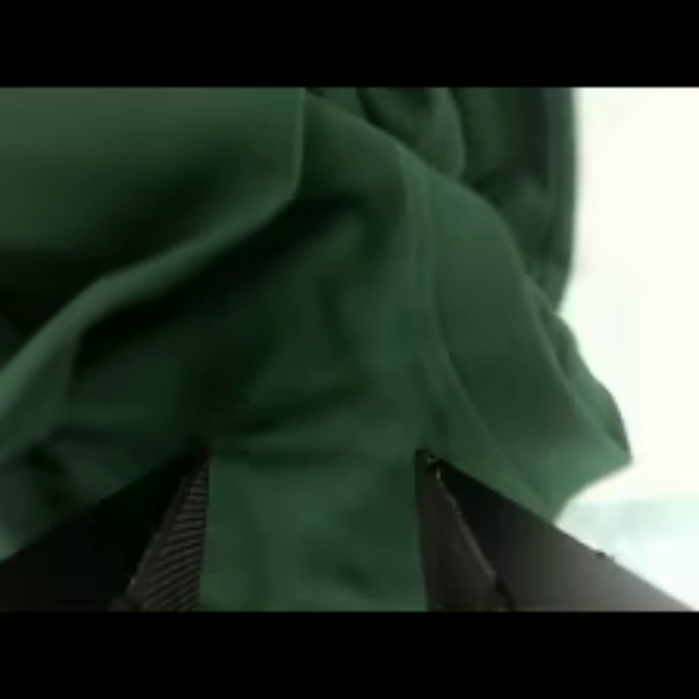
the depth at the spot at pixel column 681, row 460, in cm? around 24.5 cm
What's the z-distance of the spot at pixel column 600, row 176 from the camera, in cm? around 21.9 cm
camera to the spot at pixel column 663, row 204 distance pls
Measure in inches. around 8.8 in
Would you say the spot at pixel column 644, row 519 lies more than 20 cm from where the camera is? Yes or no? yes
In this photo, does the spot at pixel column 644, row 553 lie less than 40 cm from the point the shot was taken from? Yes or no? yes
